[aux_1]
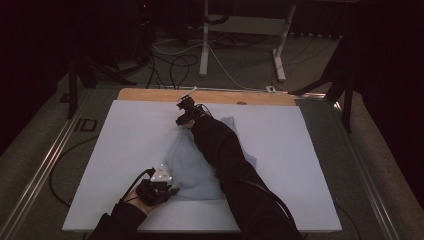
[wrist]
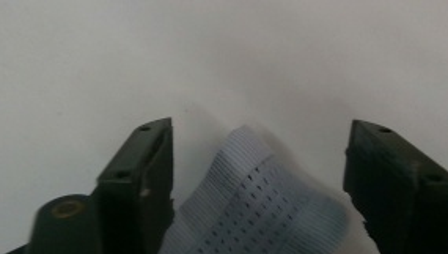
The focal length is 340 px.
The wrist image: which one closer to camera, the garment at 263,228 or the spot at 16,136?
the garment at 263,228
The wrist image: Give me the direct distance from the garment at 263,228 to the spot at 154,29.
around 10 centimetres
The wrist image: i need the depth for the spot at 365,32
around 15 centimetres
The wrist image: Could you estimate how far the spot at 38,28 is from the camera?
around 15 centimetres
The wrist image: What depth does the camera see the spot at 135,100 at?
around 14 centimetres
